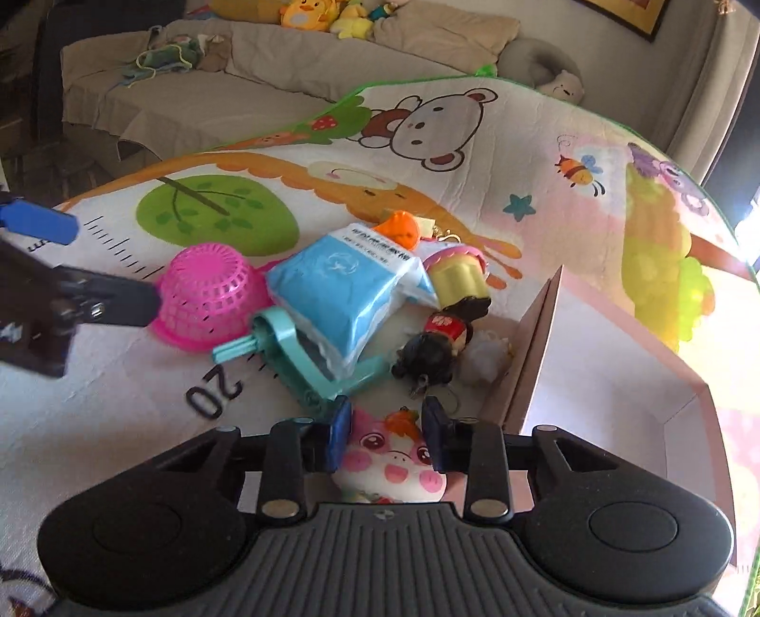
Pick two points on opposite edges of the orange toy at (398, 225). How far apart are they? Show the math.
Physical size ≈ 3.2 cm
Edge pixels: (386, 218), (420, 238)
Size in the image = sqrt((420 - 386)^2 + (238 - 218)^2) = 39 px
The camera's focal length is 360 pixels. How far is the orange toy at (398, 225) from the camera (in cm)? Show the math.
Distance from the camera = focal length * physical size / size in the image = 360 * 3.2 / 39 = 29.5 cm
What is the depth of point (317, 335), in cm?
18.4
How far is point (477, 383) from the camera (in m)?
0.225
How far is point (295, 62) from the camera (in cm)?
110.7
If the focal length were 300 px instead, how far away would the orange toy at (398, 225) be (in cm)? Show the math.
Distance from the camera = focal length * physical size / size in the image = 300 * 3.2 / 39 = 24.6 cm
